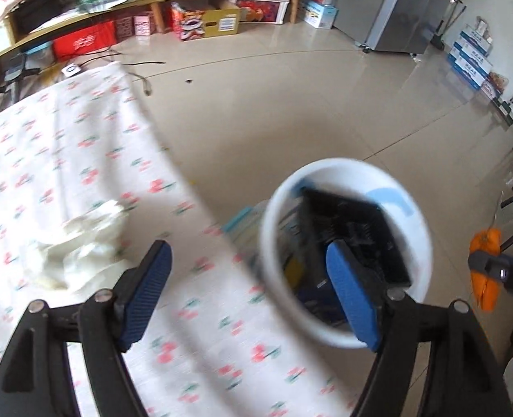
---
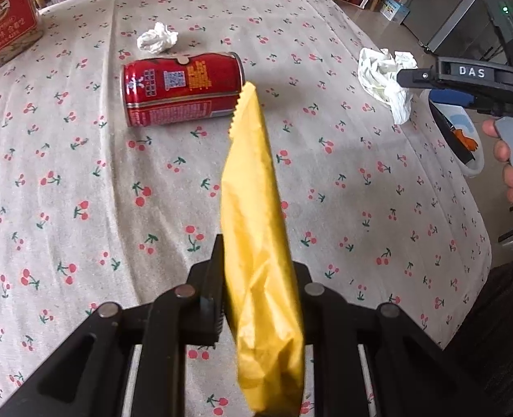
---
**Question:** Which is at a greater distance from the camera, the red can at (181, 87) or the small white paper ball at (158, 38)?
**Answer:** small white paper ball

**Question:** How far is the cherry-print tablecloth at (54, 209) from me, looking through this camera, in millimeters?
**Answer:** 135

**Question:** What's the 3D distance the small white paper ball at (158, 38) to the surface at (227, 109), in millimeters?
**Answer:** 115

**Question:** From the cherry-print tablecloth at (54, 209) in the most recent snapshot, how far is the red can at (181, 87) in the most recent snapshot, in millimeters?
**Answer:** 124

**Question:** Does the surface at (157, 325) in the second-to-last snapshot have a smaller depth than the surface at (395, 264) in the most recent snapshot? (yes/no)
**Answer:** yes

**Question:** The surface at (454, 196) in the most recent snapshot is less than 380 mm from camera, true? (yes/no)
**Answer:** yes

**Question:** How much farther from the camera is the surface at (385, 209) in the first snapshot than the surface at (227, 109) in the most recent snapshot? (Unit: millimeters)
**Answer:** 105

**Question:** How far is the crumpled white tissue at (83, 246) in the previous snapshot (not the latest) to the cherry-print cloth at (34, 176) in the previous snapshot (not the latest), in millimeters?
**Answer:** 127

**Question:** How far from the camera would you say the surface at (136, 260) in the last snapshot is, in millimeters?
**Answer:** 143

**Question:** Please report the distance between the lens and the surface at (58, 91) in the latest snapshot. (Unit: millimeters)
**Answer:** 157

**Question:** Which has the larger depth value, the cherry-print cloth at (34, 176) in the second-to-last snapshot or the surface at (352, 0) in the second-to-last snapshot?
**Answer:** surface at (352, 0) in the second-to-last snapshot

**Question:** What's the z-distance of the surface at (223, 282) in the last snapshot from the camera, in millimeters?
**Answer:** 89

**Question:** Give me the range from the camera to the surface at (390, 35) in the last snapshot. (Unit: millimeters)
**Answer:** 1051

